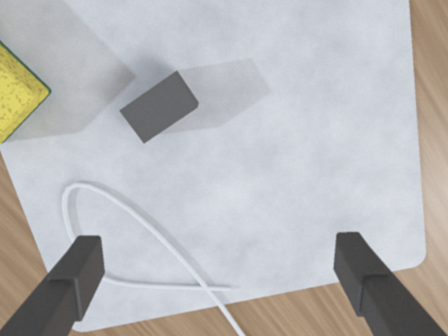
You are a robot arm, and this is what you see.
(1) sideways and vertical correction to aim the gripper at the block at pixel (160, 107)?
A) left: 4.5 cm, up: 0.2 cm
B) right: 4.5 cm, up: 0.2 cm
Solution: A)
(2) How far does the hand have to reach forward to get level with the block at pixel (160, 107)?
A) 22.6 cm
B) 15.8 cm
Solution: A)
